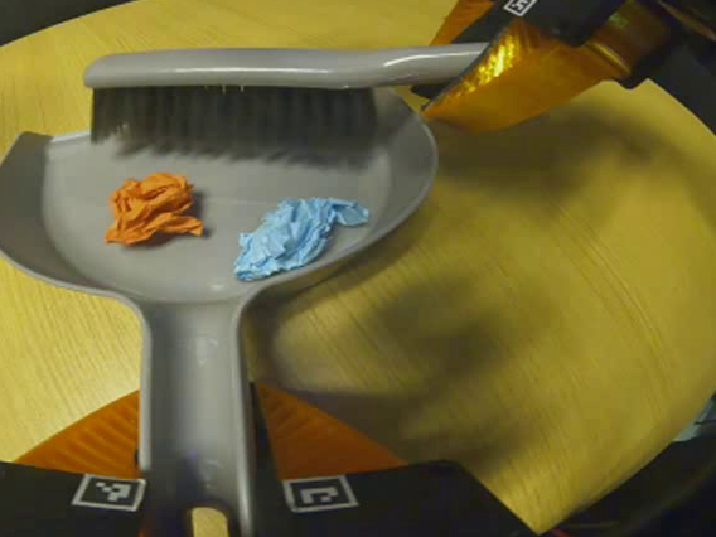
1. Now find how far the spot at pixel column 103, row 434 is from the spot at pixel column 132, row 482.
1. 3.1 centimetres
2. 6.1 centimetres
1.
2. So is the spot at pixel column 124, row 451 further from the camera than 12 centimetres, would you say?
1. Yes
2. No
2.
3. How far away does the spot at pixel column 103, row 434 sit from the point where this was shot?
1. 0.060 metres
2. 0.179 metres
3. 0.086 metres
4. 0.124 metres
3.
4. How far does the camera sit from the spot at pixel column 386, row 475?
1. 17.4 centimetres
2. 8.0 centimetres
2.
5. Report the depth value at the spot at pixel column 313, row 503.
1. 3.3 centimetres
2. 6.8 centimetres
2.
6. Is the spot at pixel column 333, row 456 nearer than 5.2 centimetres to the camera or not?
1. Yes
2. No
2.
